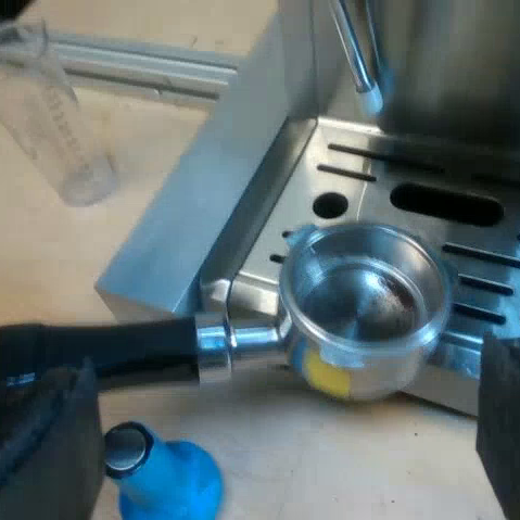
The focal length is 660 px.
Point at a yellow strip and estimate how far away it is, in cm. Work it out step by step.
Pixel: (330, 379)
Edge pixels: (303, 362), (348, 391)
Span in the image = √((348 - 303)² + (391 - 362)²) = 54 px
Real span ≈ 1.9 cm
Depth = focal length × real span / span in the image = 660 × 1.9 / 54 = 23.2 cm
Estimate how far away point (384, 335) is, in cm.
24.5
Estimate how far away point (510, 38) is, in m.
0.296
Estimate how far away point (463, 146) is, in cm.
35.2
